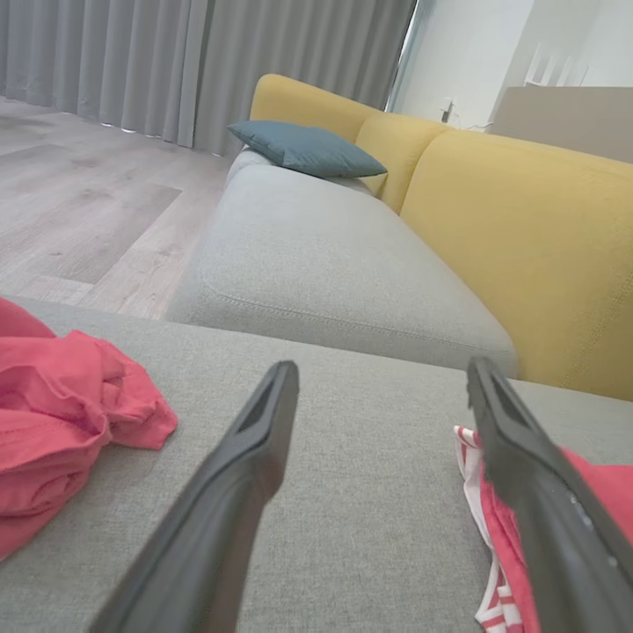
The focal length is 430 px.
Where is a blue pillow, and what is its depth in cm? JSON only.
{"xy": [305, 149], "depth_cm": 155.9}
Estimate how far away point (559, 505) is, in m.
0.067
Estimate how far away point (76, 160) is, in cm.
204.5
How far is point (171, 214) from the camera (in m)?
1.792
